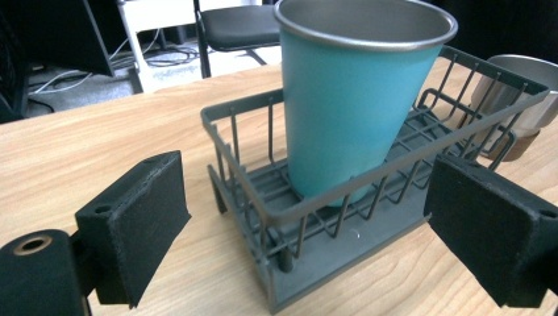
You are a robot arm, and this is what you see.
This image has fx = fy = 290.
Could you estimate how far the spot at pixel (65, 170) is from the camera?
27.6 cm
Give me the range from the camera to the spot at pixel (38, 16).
134.2 cm
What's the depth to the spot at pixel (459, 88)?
40.9 cm
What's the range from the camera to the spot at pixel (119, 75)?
169.3 cm
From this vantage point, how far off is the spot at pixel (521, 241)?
6.1 cm
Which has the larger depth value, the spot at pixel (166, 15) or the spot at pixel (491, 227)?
the spot at pixel (166, 15)
